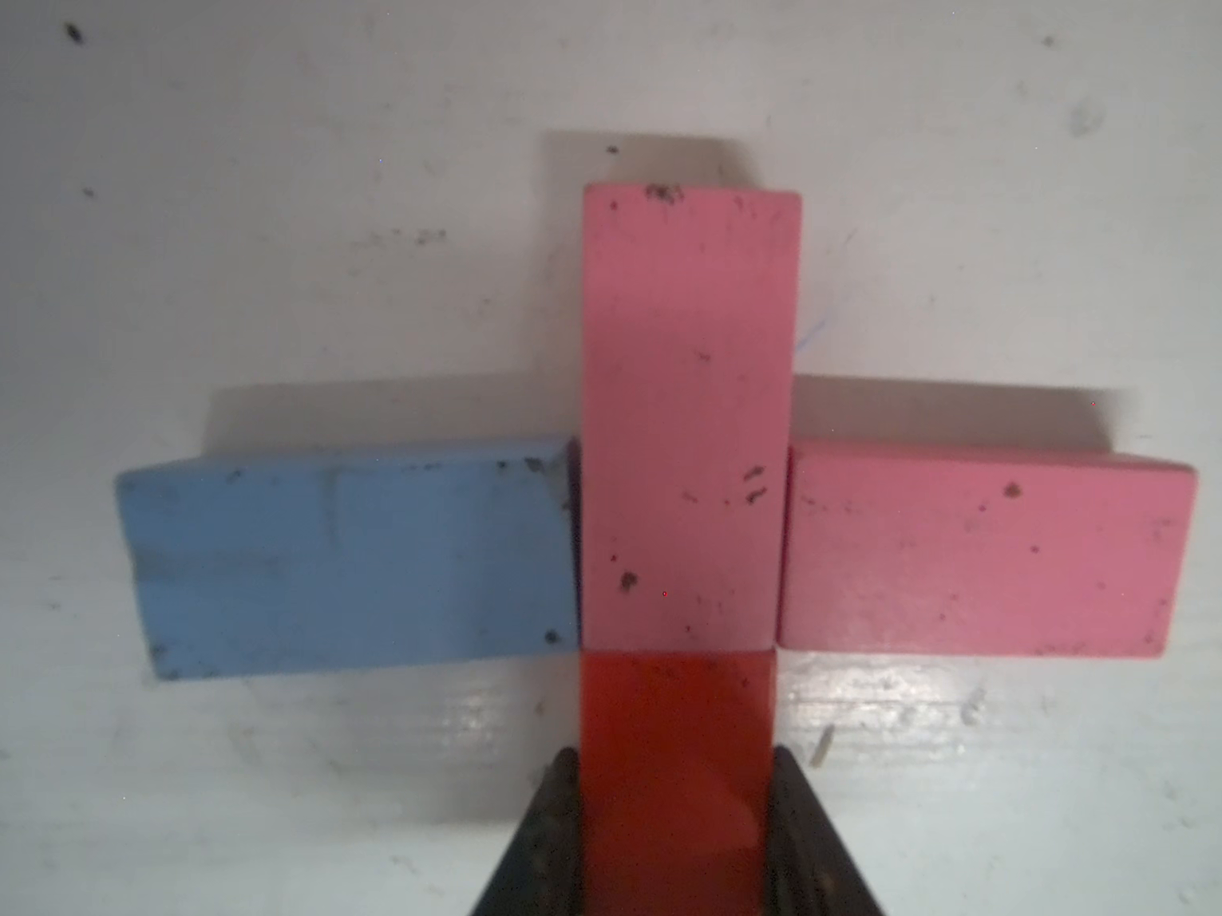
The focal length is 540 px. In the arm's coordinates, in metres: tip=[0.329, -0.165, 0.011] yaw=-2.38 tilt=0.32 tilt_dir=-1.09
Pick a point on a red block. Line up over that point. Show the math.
Red block: at (674, 797)
Going straight down, the gripper lands at: (670, 772)
Offset right in the image ≈ -0.001 m
Offset up in the image ≈ 0.009 m (measured parallel to the ground, though from here the point appears below the landing spot)
Image right, in the arm's axes = (cos(yaw), sin(yaw)) = (cos(-2.38), sin(-2.38)) = (-0.724, -0.690)
Image up, in the arm's axes = (-sin(yaw), cos(yaw)) = (0.690, -0.724)
Move = offset right · image right + offset up · image up = -0.001 · (-0.724, -0.690) + 0.009 · (0.690, -0.724) = (0.007, -0.006) m
Target = tip + move = (0.329, -0.165) + (0.007, -0.006) = (0.336, -0.171) m
Distance to move = √(0.007² + (-0.006)²) = 0.009 m
Lined up before moving (within 0.02 m)? 0.009 < 0.02, so yes
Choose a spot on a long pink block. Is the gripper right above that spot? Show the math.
Long pink block: at (687, 397)
Going straight down, the gripper lands at: (670, 772)
Offset right in the image ≈ 0.001 m
Offset up in the image ≈ 0.062 m
Image right, in the arm's axes = (cos(yaw), sin(yaw)) = (cos(-2.38), sin(-2.38)) = (-0.724, -0.690)
Image up, in the arm's axes = (-sin(yaw), cos(yaw)) = (0.690, -0.724)
Move = offset right · image right + offset up · image up = 0.001 · (-0.724, -0.690) + 0.062 · (0.690, -0.724) = (0.042, -0.046) m
Target = tip + move = (0.329, -0.165) + (0.042, -0.046) = (0.371, -0.211) m
Distance to move = √(0.042² + (-0.046)²) = 0.062 m
Lined up (within 0.02 m)? 0.062 ≥ 0.02, so no
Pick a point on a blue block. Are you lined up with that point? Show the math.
Blue block: at (346, 564)
Going straight down, the gripper lands at: (670, 772)
Offset right in the image ≈ -0.046 m
Offset up in the image ≈ 0.042 m
Image right, in the arm's axes = (cos(yaw), sin(yaw)) = (cos(-2.38), sin(-2.38)) = (-0.724, -0.690)
Image up, in the arm's axes = (-sin(yaw), cos(yaw)) = (0.690, -0.724)
Move = offset right · image right + offset up · image up = -0.046 · (-0.724, -0.690) + 0.042 · (0.690, -0.724) = (0.062, 0.001) m
Target = tip + move = (0.329, -0.165) + (0.062, 0.001) = (0.391, -0.164) m
Distance to move = √(0.062² + 0.001²) = 0.062 m
Lined up (within 0.02 m)? 0.062 ≥ 0.02, so no
